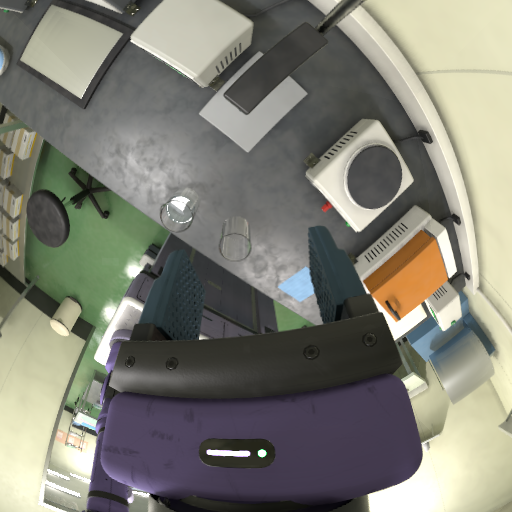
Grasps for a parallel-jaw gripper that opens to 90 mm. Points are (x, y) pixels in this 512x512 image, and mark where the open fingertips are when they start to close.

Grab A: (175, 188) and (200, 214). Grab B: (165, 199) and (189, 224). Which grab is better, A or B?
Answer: A

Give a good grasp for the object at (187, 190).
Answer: [[172, 190], [201, 210]]

